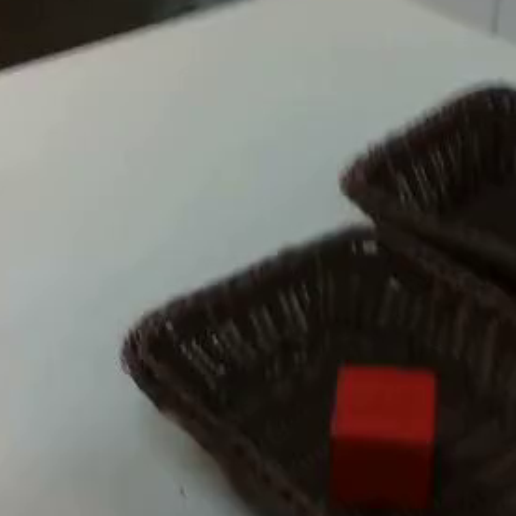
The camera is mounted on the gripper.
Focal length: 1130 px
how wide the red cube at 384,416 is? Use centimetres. 4.8 centimetres
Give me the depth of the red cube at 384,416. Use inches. 21.2 inches
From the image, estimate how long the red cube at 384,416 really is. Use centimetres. 7.0 centimetres
